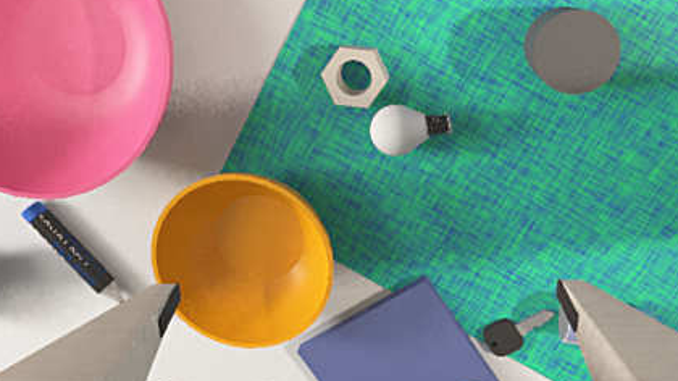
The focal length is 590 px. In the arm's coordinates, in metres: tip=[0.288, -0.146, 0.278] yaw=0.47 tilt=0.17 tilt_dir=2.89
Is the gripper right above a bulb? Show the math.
Bulb: at (405, 128)
Spot straight below the gripper: (410, 124)
Offset right in the image ≈ -0.002 m
Offset up in the image ≈ -0.001 m
Image right, in the arm's axes = (cos(yaw), sin(yaw)) = (cos(0.47), sin(0.47)) = (0.892, 0.453)
Image up, in the arm's axes = (-sin(yaw), cos(yaw)) = (-0.453, 0.892)
Move = offset right · image right + offset up · image up = -0.002 · (0.892, 0.453) + (-0.001) · (-0.453, 0.892) = (-0.001, -0.002) m
New position = tip + move = (0.288, -0.146) + (-0.001, -0.002) = (0.287, -0.148) m
Length of the move = √((-0.001)² + (-0.002)²) = 0.002 m
Lined up (within 0.02 m)? 0.002 < 0.02, so yes
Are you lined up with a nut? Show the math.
Nut: at (343, 89)
Spot straight below the gripper: (410, 124)
Offset right in the image ≈ -0.039 m
Offset up in the image ≈ 0.016 m
Image right, in the arm's axes = (cos(yaw), sin(yaw)) = (cos(0.47), sin(0.47)) = (0.892, 0.453)
Image up, in the arm's axes = (-sin(yaw), cos(yaw)) = (-0.453, 0.892)
Move = offset right · image right + offset up · image up = -0.039 · (0.892, 0.453) + 0.016 · (-0.453, 0.892) = (-0.042, -0.003) m
New position = tip + move = (0.288, -0.146) + (-0.042, -0.003) = (0.246, -0.149) m
Length of the move = √((-0.042)² + (-0.003)²) = 0.042 m
Lined up (within 0.02 m)? 0.042 ≥ 0.02, so no
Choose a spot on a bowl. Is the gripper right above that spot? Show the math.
Bowl: at (244, 259)
Spot straight below the gripper: (410, 124)
Offset right in the image ≈ -0.105 m
Offset up in the image ≈ -0.096 m
Image right, in the arm's axes = (cos(yaw), sin(yaw)) = (cos(0.47), sin(0.47)) = (0.892, 0.453)
Image up, in the arm's axes = (-sin(yaw), cos(yaw)) = (-0.453, 0.892)
Move = offset right · image right + offset up · image up = -0.105 · (0.892, 0.453) + (-0.096) · (-0.453, 0.892) = (-0.050, -0.133) m
New position = tip + move = (0.288, -0.146) + (-0.050, -0.133) = (0.238, -0.279) m
Length of the move = √((-0.050)² + (-0.133)²) = 0.142 m
Lined up (within 0.02 m)? 0.142 ≥ 0.02, so no
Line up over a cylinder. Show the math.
Cylinder: at (572, 49)
Spot straight below the gripper: (410, 124)
Offset right in the image ≈ 0.080 m
Offset up in the image ≈ 0.043 m
Image right, in the arm's axes = (cos(yaw), sin(yaw)) = (cos(0.47), sin(0.47)) = (0.892, 0.453)
Image up, in the arm's axes = (-sin(yaw), cos(yaw)) = (-0.453, 0.892)
Move = offset right · image right + offset up · image up = 0.080 · (0.892, 0.453) + 0.043 · (-0.453, 0.892) = (0.052, 0.075) m
New position = tip + move = (0.288, -0.146) + (0.052, 0.075) = (0.340, -0.071) m
Length of the move = √(0.052² + 0.075²) = 0.091 m
Lined up already (within 0.02 m)? 0.091 ≥ 0.02, so no
